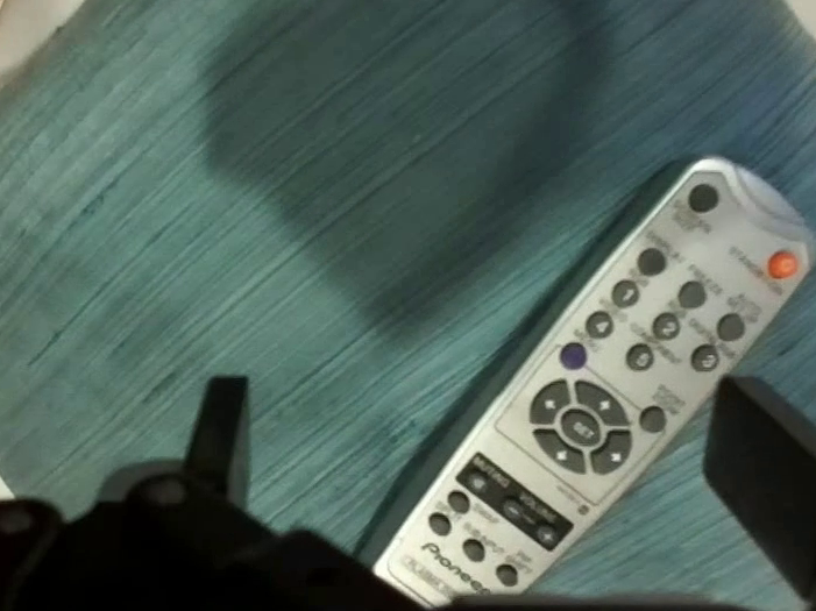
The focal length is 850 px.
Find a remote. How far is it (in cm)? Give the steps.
Pixel: (688, 279)
Edge pixels: (525, 341), (661, 452)
Size in pixels = sqrt((661 - 525)**2 + (452 - 341)**2) = 176 px
Real size ~ 4.6 cm
Distance = focal length * real size / size in pixels = 850 * 4.6 / 176 = 22.2 cm
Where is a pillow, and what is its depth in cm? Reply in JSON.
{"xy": [290, 175], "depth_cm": 24.3}
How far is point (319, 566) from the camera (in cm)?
9.2
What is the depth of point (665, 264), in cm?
22.8
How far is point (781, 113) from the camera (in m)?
0.248
